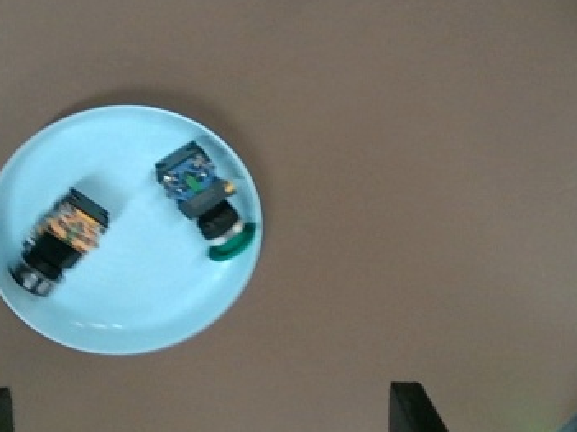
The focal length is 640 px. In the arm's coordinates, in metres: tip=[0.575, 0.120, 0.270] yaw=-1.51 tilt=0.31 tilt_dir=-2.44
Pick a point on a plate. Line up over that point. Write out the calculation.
Plate: at (147, 289)
Spot straight below the gripper: (148, 116)
Offset right in the image ≈ -0.009 m
Offset up in the image ≈ -0.132 m
Image right, in the arm's axes = (cos(yaw), sin(yaw)) = (cos(-1.51), sin(-1.51)) = (0.061, -0.998)
Image up, in the arm's axes = (-sin(yaw), cos(yaw)) = (0.998, 0.061)
Move = offset right * image right + offset up * image up = -0.009 * (0.061, -0.998) + (-0.132) * (0.998, 0.061) = (-0.132, 0.001) m
New position = tip + move = (0.575, 0.120) + (-0.132, 0.001) = (0.443, 0.121) m
Distance to move = sqrt((-0.132)^2 + 0.001^2) = 0.132 m
Lined up before moving (within 0.02 m)? 0.132 >= 0.02, so no
